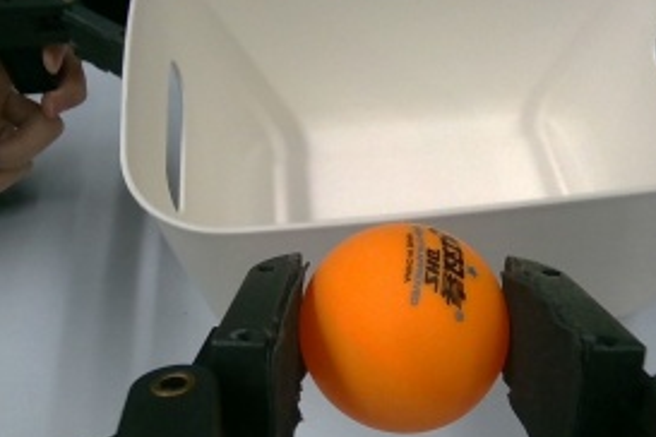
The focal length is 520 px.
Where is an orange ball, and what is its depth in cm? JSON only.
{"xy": [402, 327], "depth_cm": 7.2}
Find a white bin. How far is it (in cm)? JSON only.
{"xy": [491, 102], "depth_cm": 35.9}
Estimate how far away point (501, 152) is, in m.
0.359
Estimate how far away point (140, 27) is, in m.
0.204
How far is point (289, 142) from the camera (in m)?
0.354
